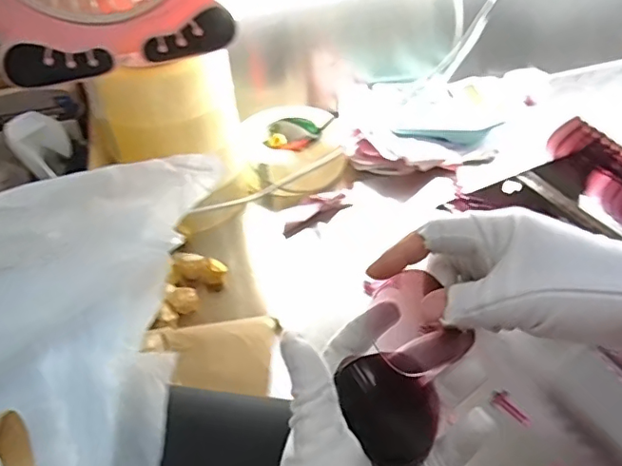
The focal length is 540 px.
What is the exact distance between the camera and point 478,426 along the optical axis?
25.5 cm

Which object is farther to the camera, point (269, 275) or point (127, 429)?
point (269, 275)

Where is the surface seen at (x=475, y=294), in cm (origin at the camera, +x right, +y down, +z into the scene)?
(7.9, 3.0, 26.0)

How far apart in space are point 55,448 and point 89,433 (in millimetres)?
19

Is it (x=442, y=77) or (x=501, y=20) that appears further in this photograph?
(x=501, y=20)

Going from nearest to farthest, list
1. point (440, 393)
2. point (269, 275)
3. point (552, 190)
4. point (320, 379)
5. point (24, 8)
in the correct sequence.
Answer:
point (320, 379), point (440, 393), point (24, 8), point (552, 190), point (269, 275)

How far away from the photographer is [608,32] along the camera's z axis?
912 millimetres

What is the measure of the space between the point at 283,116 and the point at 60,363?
42.5 cm

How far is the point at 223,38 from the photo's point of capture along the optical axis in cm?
49.1

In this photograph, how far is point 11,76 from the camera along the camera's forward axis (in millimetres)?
446

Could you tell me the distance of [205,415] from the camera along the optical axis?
32.9cm

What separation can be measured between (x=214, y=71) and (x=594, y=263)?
0.401 meters

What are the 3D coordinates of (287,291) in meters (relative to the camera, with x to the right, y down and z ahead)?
(-0.029, 0.073, 0.676)

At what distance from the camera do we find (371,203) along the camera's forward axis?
66.5 cm

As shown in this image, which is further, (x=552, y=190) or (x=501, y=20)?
(x=501, y=20)

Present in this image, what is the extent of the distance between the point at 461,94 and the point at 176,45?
0.393 metres

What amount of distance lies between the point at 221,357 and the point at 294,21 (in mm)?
414

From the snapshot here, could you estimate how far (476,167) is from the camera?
674 mm

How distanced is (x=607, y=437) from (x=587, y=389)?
40 millimetres

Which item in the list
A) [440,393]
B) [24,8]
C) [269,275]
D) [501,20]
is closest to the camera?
[440,393]

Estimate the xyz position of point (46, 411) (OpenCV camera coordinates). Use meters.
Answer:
(-0.151, 0.101, 0.308)

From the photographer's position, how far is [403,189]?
0.652 m

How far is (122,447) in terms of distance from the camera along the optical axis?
1.004ft
